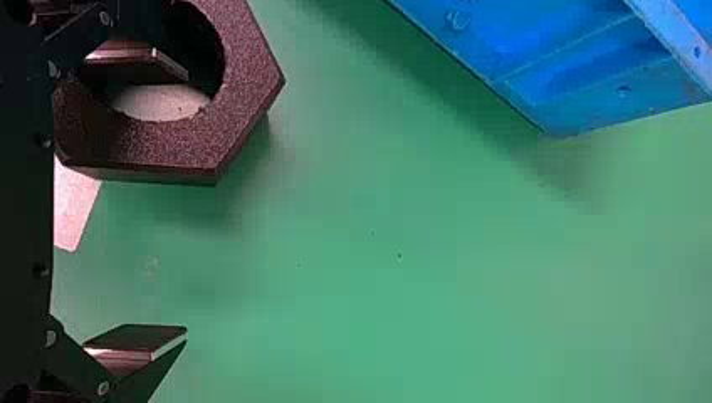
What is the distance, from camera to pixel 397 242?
0.224 m

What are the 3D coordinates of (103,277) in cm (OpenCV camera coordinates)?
(-11.5, 3.3, 16.2)

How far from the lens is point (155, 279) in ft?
0.559

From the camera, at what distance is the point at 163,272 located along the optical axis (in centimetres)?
17.2

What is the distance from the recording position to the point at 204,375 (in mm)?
177

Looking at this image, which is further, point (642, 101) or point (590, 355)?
point (590, 355)

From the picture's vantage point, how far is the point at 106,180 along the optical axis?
0.156 meters

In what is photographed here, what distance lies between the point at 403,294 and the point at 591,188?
0.193m

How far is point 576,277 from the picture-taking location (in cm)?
28.5

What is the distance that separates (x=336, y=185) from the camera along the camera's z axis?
210 millimetres

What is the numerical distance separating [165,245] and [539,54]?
0.231 meters

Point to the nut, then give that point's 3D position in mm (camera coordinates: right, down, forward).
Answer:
(168, 155), at (-68, -18, 129)

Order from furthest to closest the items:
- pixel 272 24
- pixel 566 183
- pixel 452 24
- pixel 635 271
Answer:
pixel 635 271
pixel 566 183
pixel 452 24
pixel 272 24

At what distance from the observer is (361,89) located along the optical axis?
8.66 inches

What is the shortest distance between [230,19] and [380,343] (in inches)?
7.23

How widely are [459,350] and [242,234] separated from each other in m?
0.158

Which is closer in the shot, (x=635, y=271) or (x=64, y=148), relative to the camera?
(x=64, y=148)

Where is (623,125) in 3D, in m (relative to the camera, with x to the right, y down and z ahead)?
(0.236, -0.071, 0.318)
